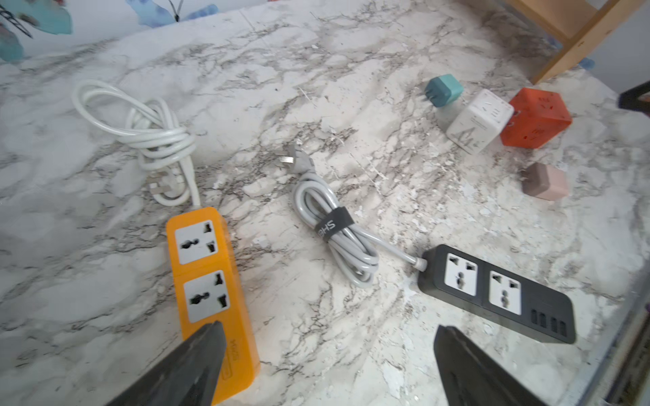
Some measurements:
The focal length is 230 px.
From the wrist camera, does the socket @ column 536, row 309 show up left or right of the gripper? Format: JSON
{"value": "right"}
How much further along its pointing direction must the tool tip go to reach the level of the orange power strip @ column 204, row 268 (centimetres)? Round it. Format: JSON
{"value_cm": 10}
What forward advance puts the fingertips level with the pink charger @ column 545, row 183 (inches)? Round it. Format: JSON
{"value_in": 9}
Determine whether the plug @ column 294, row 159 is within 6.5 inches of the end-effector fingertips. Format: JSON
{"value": false}
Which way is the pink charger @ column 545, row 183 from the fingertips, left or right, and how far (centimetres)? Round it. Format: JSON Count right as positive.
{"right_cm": 30}
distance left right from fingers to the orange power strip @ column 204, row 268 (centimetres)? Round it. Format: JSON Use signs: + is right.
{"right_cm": -12}
